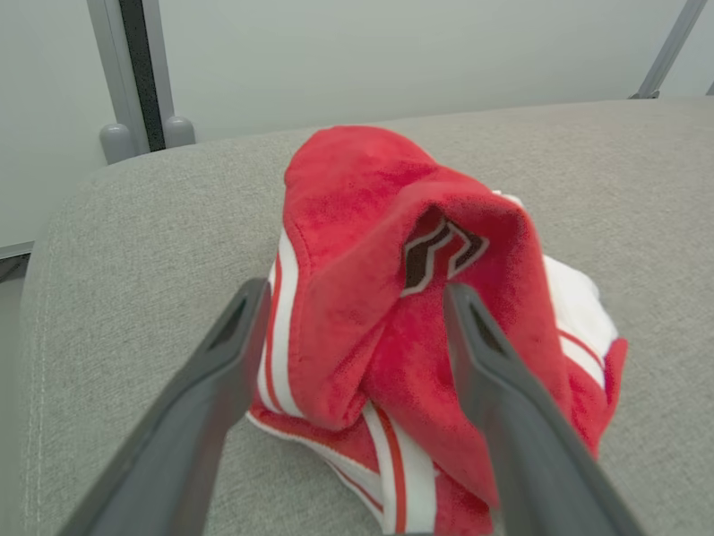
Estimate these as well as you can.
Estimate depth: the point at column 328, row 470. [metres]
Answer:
About 0.167 metres
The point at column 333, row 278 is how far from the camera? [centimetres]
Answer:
About 12.5 centimetres
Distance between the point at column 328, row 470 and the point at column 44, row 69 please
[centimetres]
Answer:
About 57.0 centimetres
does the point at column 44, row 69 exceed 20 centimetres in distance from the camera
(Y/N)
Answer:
Y
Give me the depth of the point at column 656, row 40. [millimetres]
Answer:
About 940 millimetres
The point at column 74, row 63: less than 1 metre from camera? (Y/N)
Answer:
Y
